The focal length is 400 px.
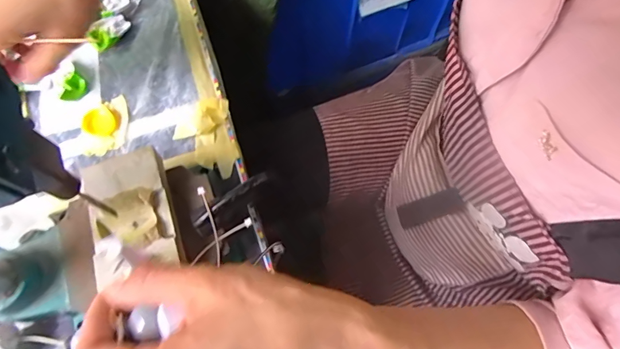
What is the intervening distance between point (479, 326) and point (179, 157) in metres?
0.280

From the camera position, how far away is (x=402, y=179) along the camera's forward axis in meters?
0.435

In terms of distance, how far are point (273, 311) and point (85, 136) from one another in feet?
0.959

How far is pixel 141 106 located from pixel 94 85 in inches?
2.28

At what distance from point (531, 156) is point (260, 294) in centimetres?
16.3

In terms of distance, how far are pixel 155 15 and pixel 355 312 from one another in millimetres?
386

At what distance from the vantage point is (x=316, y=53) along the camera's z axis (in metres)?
0.739

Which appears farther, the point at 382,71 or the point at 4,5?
the point at 382,71

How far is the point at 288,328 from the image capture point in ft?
0.613

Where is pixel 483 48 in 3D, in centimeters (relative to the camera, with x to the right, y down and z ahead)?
(10.6, -7.7, 24.7)

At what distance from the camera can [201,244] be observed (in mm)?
327

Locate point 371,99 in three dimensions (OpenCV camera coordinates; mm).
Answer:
(76, -94, 501)

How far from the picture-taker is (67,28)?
276mm

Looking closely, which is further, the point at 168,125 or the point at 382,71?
the point at 382,71

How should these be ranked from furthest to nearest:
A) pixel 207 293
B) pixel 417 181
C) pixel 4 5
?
pixel 417 181 → pixel 4 5 → pixel 207 293

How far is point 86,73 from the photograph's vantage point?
39.3 centimetres

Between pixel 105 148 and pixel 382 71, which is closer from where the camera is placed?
pixel 105 148

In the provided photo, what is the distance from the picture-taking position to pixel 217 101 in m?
0.391

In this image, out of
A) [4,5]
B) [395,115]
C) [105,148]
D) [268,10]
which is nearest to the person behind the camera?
[4,5]

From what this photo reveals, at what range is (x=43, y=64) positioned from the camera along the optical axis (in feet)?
0.971

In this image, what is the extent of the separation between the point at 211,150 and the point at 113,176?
95mm

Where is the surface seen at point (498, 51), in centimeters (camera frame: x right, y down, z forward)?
(10.9, -7.1, 23.3)

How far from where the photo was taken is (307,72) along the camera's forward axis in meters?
0.773
